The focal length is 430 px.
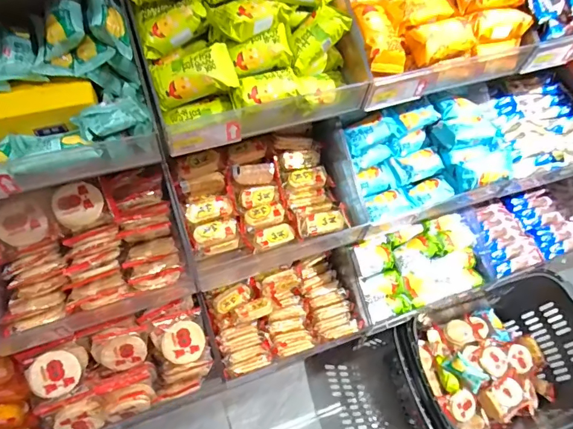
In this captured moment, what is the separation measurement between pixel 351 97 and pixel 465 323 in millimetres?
943

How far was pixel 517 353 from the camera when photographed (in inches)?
49.46

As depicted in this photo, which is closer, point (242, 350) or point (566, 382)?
point (242, 350)

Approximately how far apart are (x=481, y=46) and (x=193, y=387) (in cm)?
76.1

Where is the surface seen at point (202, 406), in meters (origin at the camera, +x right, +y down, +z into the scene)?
(-0.261, 0.600, 1.332)

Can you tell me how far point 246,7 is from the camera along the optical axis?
22.49 inches

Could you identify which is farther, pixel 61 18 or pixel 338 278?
pixel 338 278

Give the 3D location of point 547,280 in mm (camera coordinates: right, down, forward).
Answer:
(752, 190, 1229)

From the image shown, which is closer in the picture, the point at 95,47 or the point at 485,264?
the point at 95,47

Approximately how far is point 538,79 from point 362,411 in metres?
1.08

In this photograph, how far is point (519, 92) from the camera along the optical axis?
945 mm

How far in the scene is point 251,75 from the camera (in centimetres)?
59.6

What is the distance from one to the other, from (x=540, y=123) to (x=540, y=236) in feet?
0.86

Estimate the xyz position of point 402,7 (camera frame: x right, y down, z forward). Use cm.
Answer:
(17.3, -31.1, 64.0)

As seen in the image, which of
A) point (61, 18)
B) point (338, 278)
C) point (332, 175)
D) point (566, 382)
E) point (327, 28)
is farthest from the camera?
point (566, 382)

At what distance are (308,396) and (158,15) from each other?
1209 millimetres

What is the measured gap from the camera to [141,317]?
77.3cm

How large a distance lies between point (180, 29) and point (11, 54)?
0.724ft

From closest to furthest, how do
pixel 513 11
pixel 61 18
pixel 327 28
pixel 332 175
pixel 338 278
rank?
pixel 61 18 → pixel 327 28 → pixel 513 11 → pixel 332 175 → pixel 338 278

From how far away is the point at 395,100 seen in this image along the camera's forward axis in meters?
0.67

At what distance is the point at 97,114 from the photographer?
1.889 ft

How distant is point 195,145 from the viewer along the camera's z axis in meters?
0.59

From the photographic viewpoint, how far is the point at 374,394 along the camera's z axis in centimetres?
141.6
